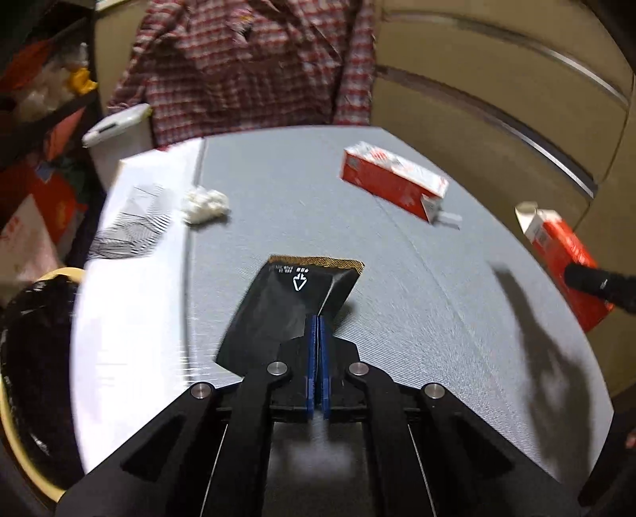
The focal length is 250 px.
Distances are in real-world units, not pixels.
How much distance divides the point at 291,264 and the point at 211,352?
0.08 meters

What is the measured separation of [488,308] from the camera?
183 mm

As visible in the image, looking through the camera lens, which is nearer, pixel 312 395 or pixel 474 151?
pixel 312 395

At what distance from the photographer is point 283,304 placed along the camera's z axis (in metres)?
0.14

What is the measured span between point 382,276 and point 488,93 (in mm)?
406

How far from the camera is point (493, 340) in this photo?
160mm

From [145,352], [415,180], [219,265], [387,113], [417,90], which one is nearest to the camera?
[145,352]

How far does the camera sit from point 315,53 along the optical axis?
49.1 cm

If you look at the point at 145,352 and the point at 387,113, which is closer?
the point at 145,352

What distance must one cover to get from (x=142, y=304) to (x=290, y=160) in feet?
0.84

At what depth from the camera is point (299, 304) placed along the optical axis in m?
0.14

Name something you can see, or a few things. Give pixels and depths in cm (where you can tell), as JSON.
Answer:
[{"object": "grey table", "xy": [398, 302], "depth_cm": 18.0}, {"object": "black wrapper", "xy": [286, 310], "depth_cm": 14.0}, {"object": "yellow bin", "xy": [24, 358]}]

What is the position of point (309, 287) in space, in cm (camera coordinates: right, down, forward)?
(-0.6, 1.7, 14.3)

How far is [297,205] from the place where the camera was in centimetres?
24.7

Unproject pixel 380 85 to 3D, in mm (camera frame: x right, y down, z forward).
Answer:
(161, -455, 510)

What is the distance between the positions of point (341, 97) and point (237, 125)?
0.42 meters

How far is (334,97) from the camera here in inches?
24.51

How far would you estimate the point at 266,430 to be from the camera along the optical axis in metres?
0.05
